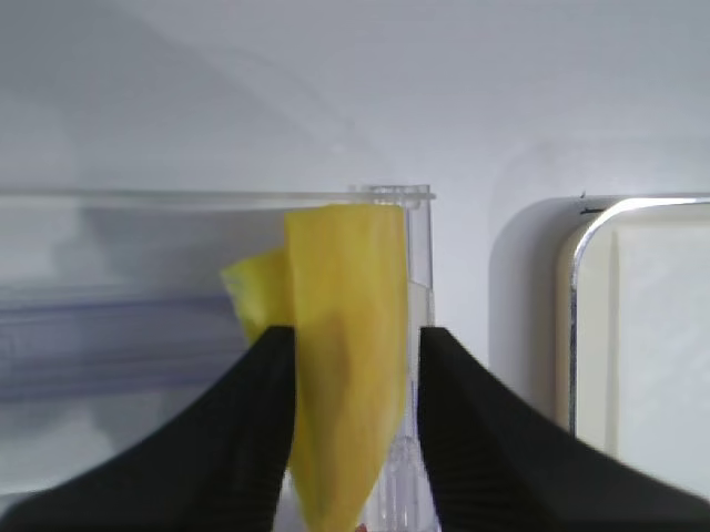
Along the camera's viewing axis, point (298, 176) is 207 mm out.
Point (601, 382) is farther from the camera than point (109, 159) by 39 mm.
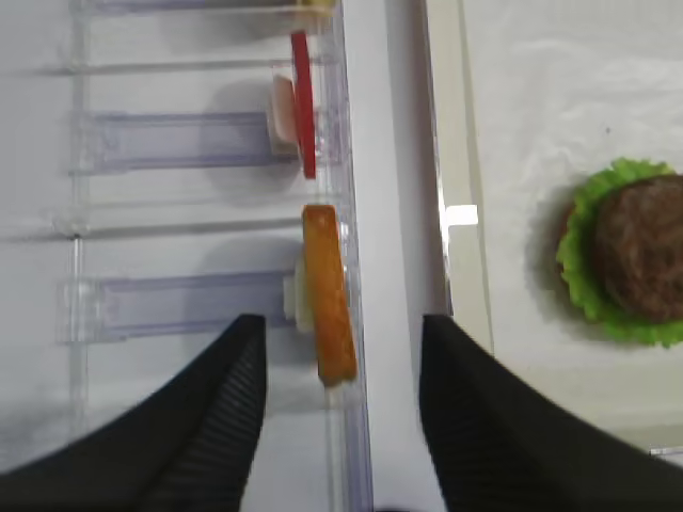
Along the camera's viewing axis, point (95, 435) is 69 mm out.
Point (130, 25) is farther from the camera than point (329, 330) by 113 mm.
